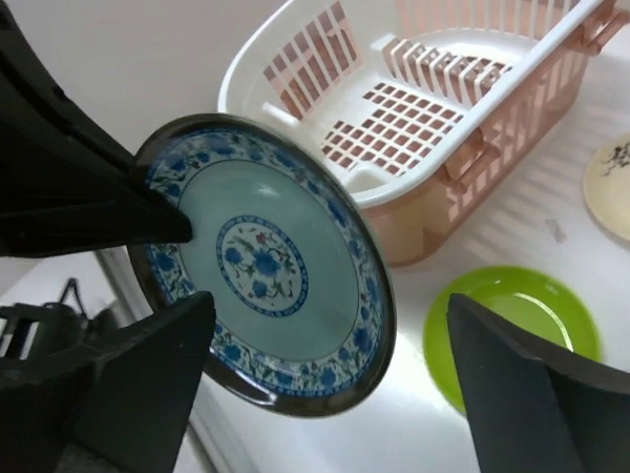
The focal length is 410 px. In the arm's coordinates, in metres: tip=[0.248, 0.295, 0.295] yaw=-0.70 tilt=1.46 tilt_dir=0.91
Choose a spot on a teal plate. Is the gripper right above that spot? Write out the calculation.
Teal plate: at (284, 251)
Spot straight below the gripper: (358, 336)
Offset right in the image ≈ -0.027 m
Offset up in the image ≈ 0.036 m
Image right, in the arm's axes = (cos(yaw), sin(yaw)) = (cos(-0.70), sin(-0.70)) = (0.765, -0.644)
Image up, in the arm's axes = (-sin(yaw), cos(yaw)) = (0.644, 0.765)
Move = offset right × image right + offset up × image up = -0.027 × (0.765, -0.644) + 0.036 × (0.644, 0.765) = (0.003, 0.045) m
Target = tip + move = (0.248, 0.295) + (0.003, 0.045) = (0.251, 0.340) m
Length of the move = √(0.003² + 0.045²) = 0.045 m
Lined up (within 0.02 m)? 0.045 ≥ 0.02, so no
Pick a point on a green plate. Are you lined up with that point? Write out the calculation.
Green plate: at (526, 296)
Spot straight below the gripper: (358, 336)
Offset right in the image ≈ 0.096 m
Offset up in the image ≈ 0.113 m
Image right, in the arm's axes = (cos(yaw), sin(yaw)) = (cos(-0.70), sin(-0.70)) = (0.765, -0.644)
Image up, in the arm's axes = (-sin(yaw), cos(yaw)) = (0.644, 0.765)
Move = offset right × image right + offset up × image up = 0.096 × (0.765, -0.644) + 0.113 × (0.644, 0.765) = (0.146, 0.025) m
Target = tip + move = (0.248, 0.295) + (0.146, 0.025) = (0.394, 0.320) m
Length of the move = √(0.146² + 0.025²) = 0.148 m
Lined up (within 0.02 m)? 0.148 ≥ 0.02, so no
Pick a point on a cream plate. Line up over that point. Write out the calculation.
Cream plate: at (628, 176)
Spot straight below the gripper: (358, 336)
Offset right in the image ≈ 0.224 m
Offset up in the image ≈ 0.234 m
Image right, in the arm's axes = (cos(yaw), sin(yaw)) = (cos(-0.70), sin(-0.70)) = (0.765, -0.644)
Image up, in the arm's axes = (-sin(yaw), cos(yaw)) = (0.644, 0.765)
Move = offset right × image right + offset up × image up = 0.224 × (0.765, -0.644) + 0.234 × (0.644, 0.765) = (0.322, 0.035) m
Target = tip + move = (0.248, 0.295) + (0.322, 0.035) = (0.570, 0.330) m
Length of the move = √(0.322² + 0.035²) = 0.324 m
Lined up before the move (within 0.02 m)? 0.324 ≥ 0.02, so no
